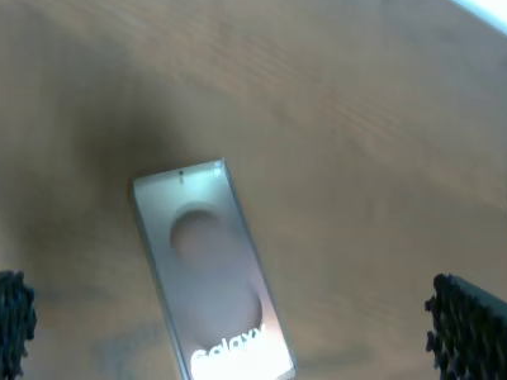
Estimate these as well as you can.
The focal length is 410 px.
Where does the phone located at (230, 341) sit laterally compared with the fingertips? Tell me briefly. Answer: It comes to 0.6 centimeters left.
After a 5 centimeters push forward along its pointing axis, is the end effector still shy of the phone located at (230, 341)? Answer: Yes
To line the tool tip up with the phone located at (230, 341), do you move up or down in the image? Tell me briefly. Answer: Down, toward the phone located at (230, 341).
